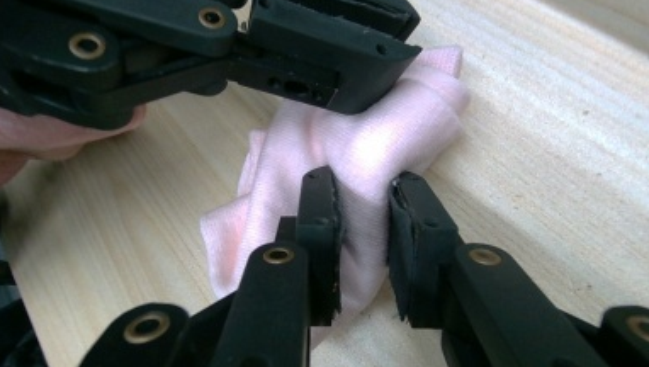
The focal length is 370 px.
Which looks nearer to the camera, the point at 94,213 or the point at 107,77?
the point at 107,77

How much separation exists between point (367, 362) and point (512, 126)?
0.269ft

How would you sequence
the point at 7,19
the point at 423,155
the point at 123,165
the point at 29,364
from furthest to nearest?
the point at 29,364 > the point at 123,165 > the point at 423,155 > the point at 7,19

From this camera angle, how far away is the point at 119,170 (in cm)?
16.1

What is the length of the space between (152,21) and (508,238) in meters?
0.10

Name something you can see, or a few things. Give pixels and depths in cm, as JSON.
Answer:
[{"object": "cloth", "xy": [355, 152], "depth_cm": 8.7}]

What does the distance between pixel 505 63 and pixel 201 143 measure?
0.372 feet

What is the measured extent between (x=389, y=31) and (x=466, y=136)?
0.137 ft

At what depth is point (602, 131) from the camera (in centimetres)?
10.0

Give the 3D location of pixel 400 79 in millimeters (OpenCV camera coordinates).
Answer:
(18, -26, 89)

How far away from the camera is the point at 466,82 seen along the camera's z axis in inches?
4.55

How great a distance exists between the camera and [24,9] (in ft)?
0.21

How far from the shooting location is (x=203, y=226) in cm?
11.0

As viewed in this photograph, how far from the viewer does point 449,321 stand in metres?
0.07

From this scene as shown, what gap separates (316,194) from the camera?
0.08m

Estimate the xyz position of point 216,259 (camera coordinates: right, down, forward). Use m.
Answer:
(-0.031, 0.022, 0.108)

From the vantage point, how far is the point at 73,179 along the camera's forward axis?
17.0cm

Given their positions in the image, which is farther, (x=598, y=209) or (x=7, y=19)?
(x=598, y=209)
